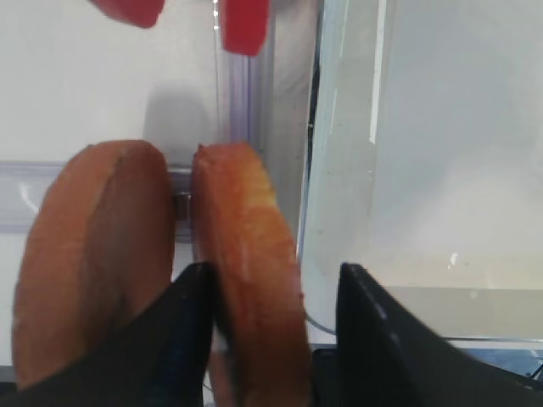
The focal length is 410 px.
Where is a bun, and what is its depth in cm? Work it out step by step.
Location: (249, 263)
Edge pixels: (219, 284), (298, 267)
Size in the image = sqrt((298 - 219)**2 + (284 - 267)**2) = 81 px
Real size ~ 2.0 cm
Distance = focal length * real size / size in the image = 410 * 2.0 / 81 = 10.1 cm
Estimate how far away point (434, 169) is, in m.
0.18
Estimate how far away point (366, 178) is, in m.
0.18
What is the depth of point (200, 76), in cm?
16.0
